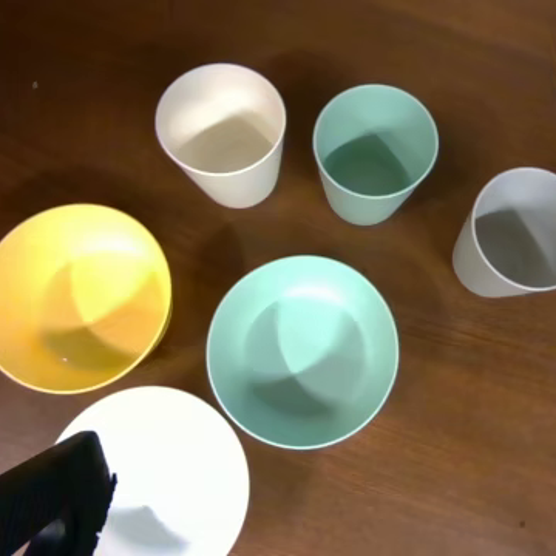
If a grasp were aimed at the exact centre of this view, on which side of the white dish at pixel (175, 456) would the gripper close, right or left?
(1) left
(2) right
2
Which way, left or right, is the correct direction to pan the camera to centre the yellow bowl at pixel (71, 294)?
(1) right
(2) left
2
